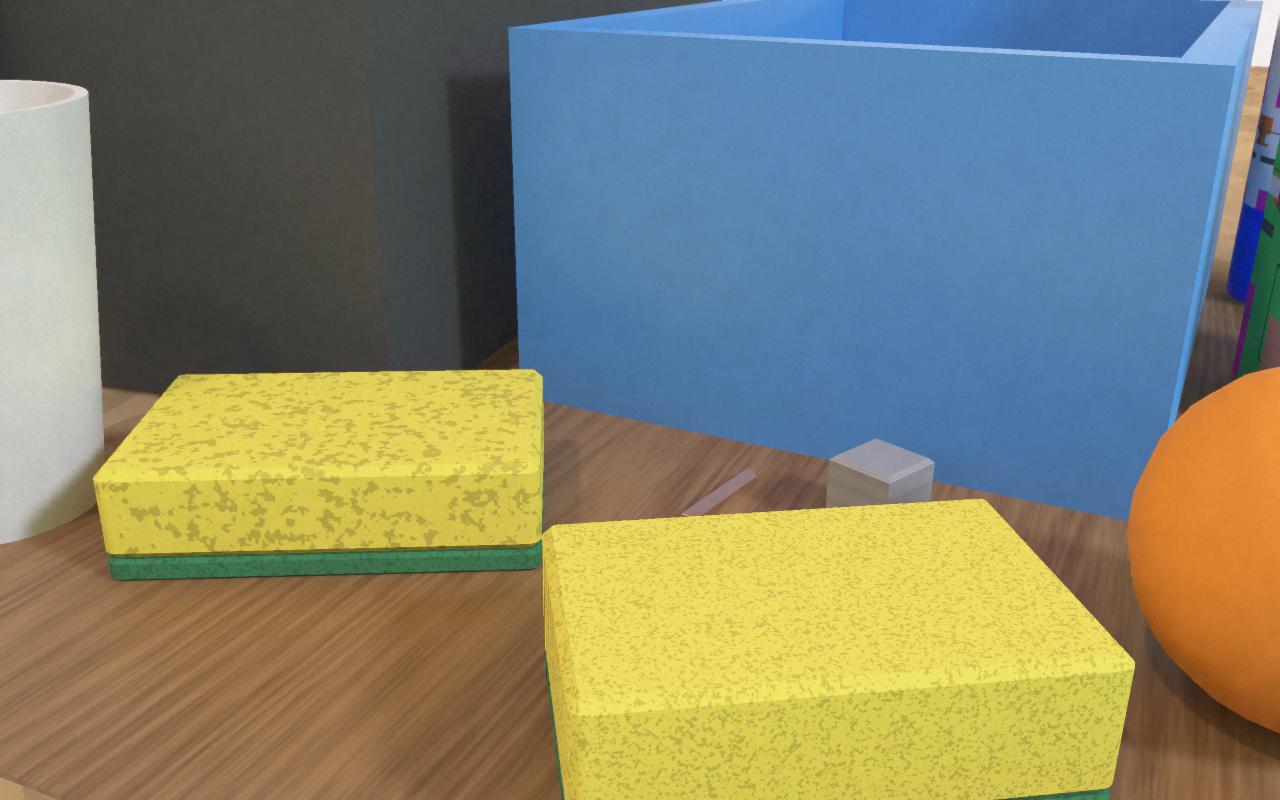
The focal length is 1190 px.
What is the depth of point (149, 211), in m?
0.38
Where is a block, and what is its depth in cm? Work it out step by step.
Pixel: (878, 476)
Endpoints: (828, 475), (933, 468)
Apparent size = sqrt((933 - 828)^2 + (475 - 468)^2) = 105 px
True size ≈ 2.7 cm
Distance = focal length * true size / apparent size = 1190 * 2.7 / 105 = 30.6 cm
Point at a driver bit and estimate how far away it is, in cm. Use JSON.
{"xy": [720, 494], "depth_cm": 32.9}
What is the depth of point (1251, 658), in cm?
21.4
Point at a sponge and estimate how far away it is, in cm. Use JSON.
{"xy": [825, 660], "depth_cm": 20.0}
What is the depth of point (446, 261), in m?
0.40
